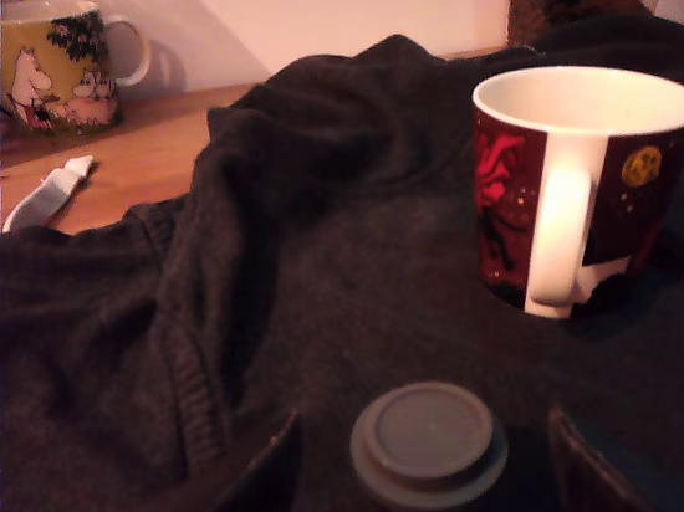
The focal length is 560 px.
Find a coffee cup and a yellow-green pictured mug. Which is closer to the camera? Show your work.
Coffee cup: pixel (581, 146), depth ~ 17.8 cm
Yellow-green pictured mug: pixel (59, 83), depth ~ 36.3 cm
Comparison: 17.8 < 36.3
Answer: coffee cup
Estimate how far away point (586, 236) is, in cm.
19.4
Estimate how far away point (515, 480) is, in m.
0.156
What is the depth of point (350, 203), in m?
0.293
